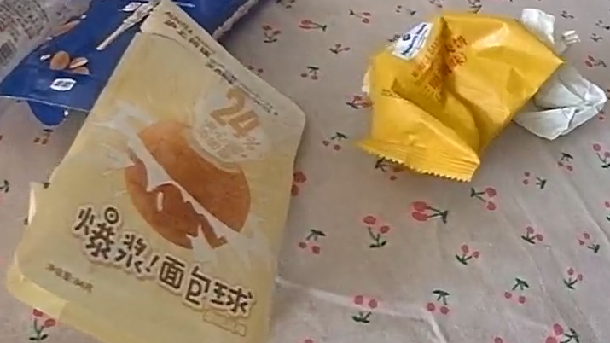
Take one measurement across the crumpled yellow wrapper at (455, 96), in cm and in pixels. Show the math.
Actual size: about 6.8 cm
Opposite edges: (390, 44), (500, 132)
Size in pixels = sqrt((500 - 390)^2 + (132 - 44)^2) = 141 px
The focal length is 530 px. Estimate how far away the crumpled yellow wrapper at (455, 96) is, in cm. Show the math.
Distance from the camera = focal length * actual size / size in pixels = 530 * 6.8 / 141 = 25.6 cm
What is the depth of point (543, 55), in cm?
22.3
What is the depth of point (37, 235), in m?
0.142
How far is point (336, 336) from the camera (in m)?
0.209
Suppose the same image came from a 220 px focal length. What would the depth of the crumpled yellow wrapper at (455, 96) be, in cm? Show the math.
Distance from the camera = focal length * actual size / size in pixels = 220 * 6.8 / 141 = 10.6 cm
